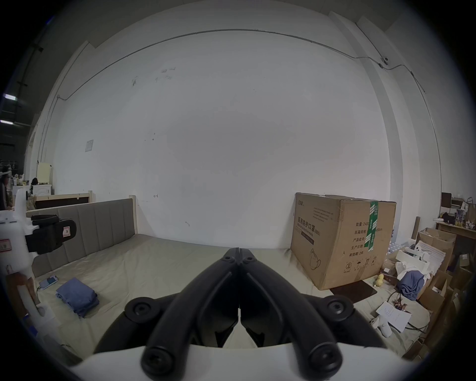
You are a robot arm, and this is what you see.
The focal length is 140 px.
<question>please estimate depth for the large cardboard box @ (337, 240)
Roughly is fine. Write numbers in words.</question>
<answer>twenty-one inches</answer>
